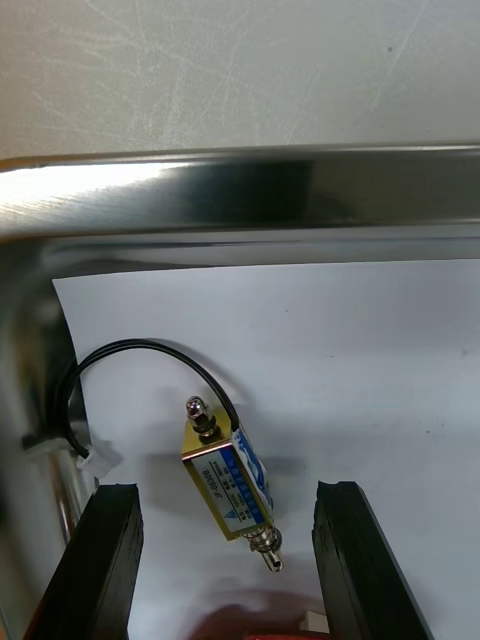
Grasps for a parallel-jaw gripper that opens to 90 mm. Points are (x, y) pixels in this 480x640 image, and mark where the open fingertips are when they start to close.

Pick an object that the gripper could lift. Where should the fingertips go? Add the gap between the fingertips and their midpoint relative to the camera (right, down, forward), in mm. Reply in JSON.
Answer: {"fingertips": [[180, 499], [305, 458]], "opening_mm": 38, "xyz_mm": [3, 48, 110]}

